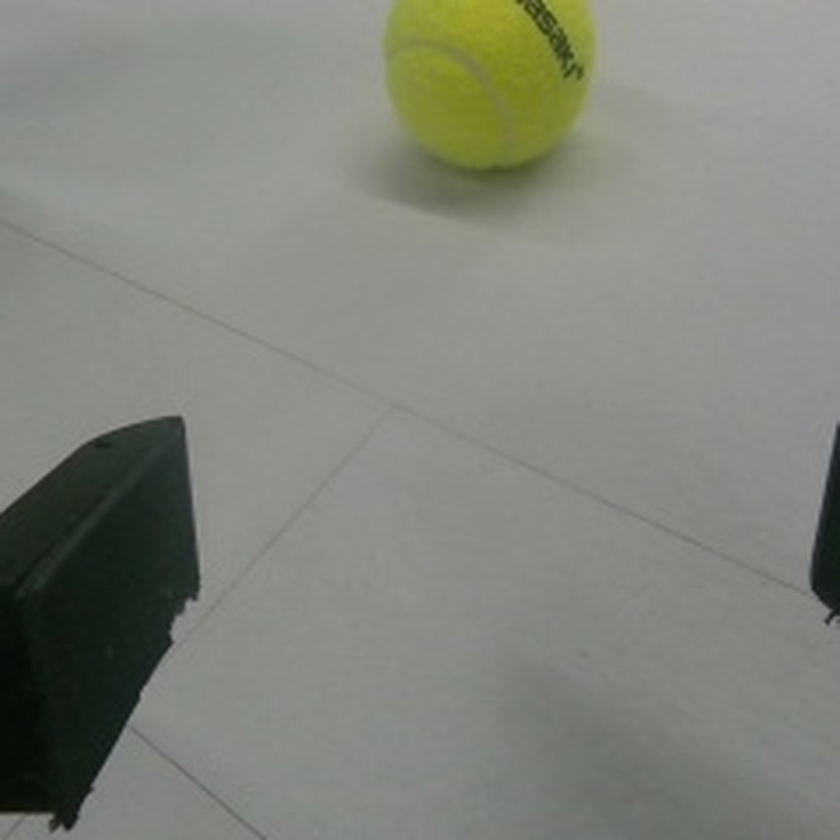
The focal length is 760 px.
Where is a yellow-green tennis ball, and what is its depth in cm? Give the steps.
Position in the image: (488, 57)
Opposite edges: (390, 84), (586, 84)
Size in pixels = 586 - 390 = 196 px
True size ≈ 5.9 cm
Distance from the camera = focal length × true size / size in pixels = 760 × 5.9 / 196 = 22.9 cm
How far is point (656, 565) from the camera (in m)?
0.16
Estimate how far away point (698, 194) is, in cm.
24.4
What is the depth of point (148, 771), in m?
0.14
